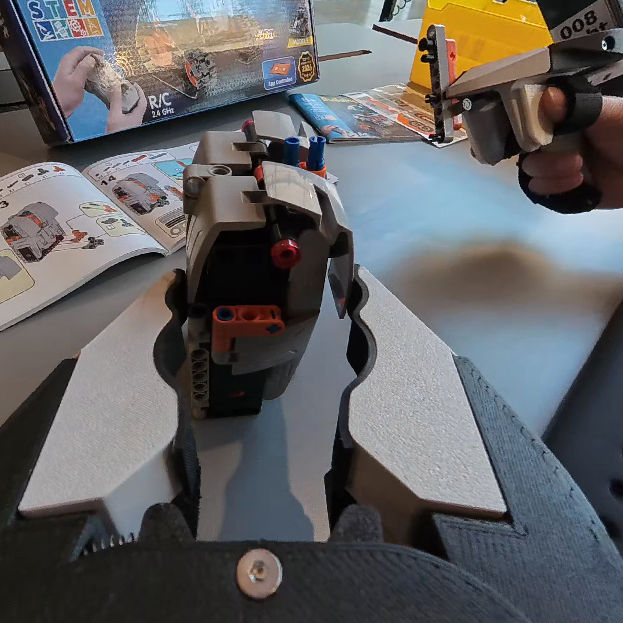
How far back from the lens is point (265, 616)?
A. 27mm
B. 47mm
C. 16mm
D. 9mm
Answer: B
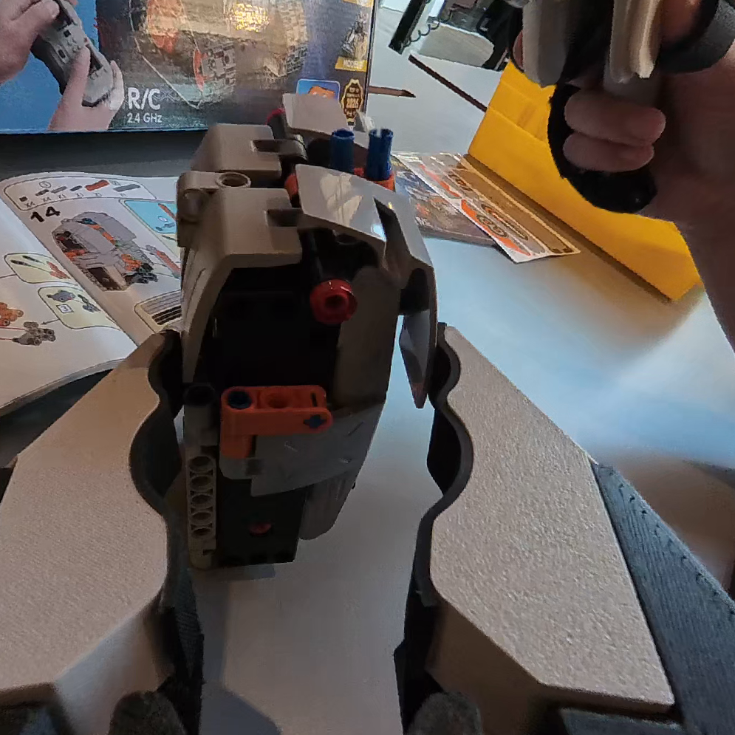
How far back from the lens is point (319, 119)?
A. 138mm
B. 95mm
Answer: A
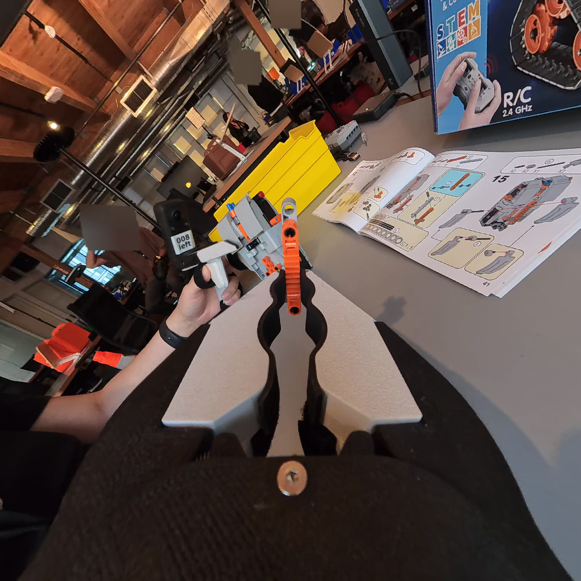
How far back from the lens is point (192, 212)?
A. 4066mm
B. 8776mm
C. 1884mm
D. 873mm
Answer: C
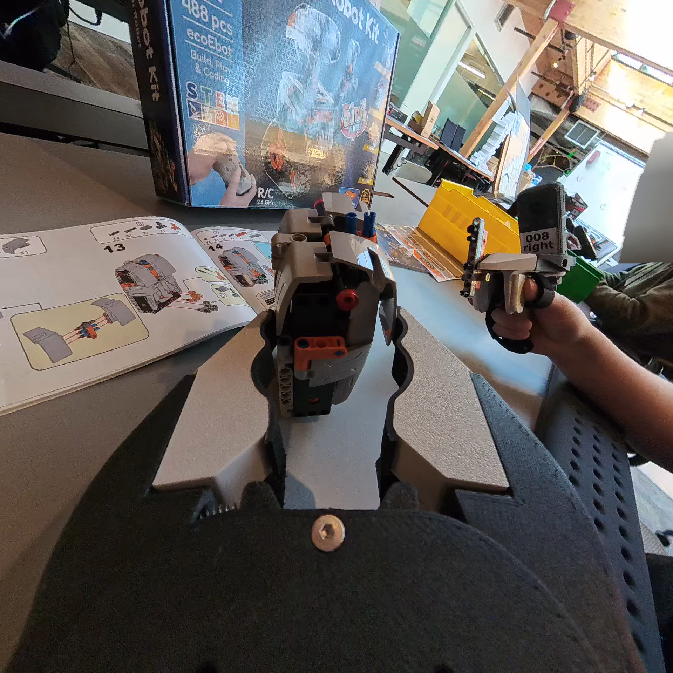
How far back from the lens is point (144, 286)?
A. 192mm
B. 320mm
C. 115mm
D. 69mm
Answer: A
